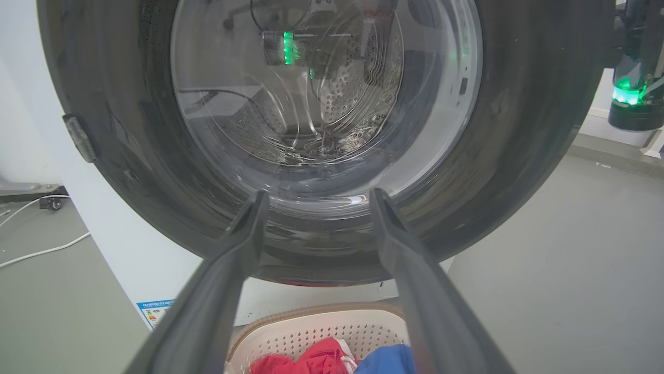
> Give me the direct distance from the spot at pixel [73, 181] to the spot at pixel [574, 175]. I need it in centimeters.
165.7
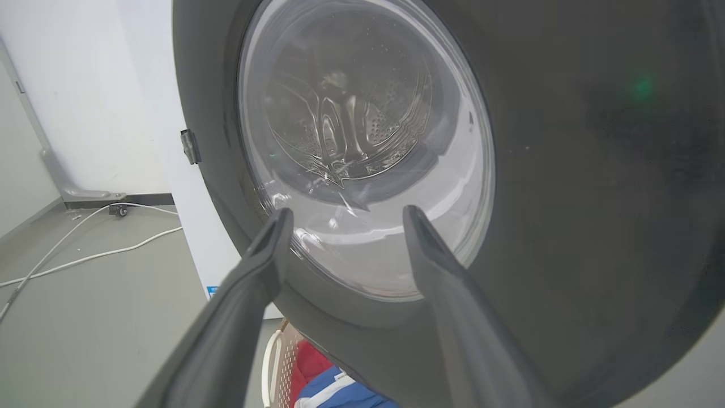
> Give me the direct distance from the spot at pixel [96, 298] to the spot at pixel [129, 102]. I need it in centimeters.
60.3
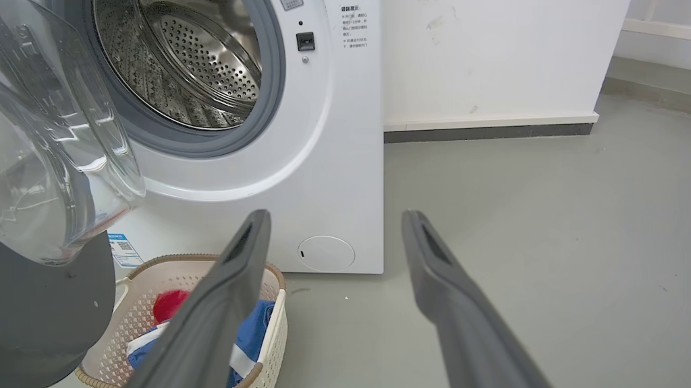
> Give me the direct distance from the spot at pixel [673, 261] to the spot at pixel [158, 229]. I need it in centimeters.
104.9
